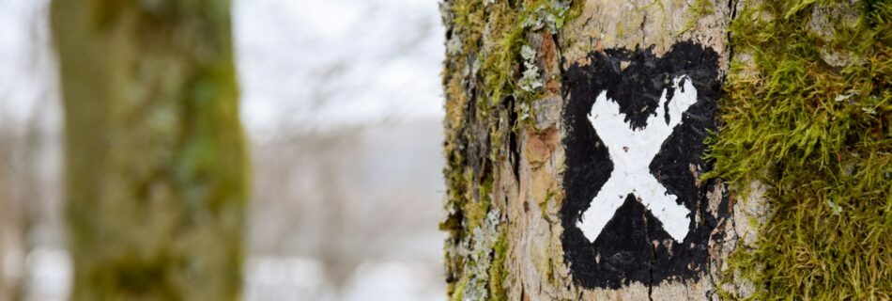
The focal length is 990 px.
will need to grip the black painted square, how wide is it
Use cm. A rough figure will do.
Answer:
About 9 cm.
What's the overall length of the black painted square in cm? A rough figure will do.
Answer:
About 15 cm.
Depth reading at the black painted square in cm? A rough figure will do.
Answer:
About 60 cm.
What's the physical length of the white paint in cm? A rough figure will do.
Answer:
About 11 cm.
